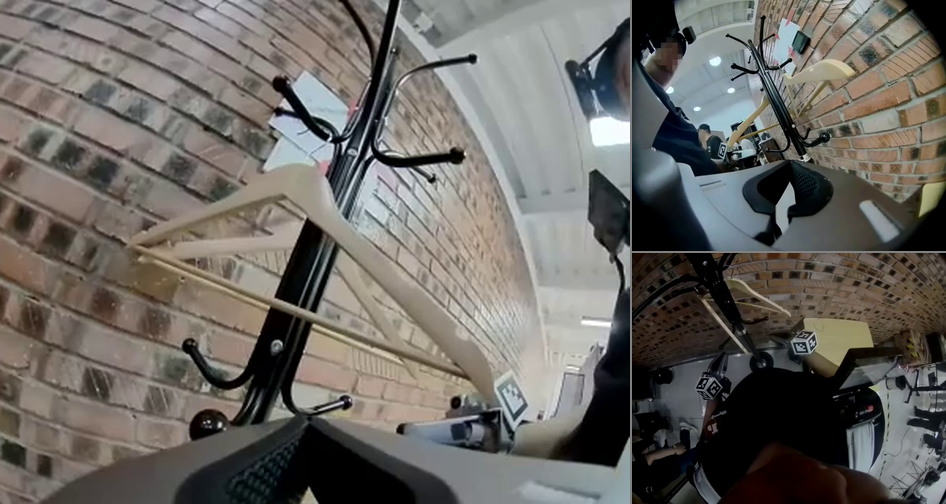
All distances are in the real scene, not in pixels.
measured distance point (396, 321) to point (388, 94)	54 cm
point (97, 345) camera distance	26 cm
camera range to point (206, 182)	39 cm
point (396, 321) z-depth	63 cm
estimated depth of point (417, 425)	21 cm
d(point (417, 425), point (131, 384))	41 cm
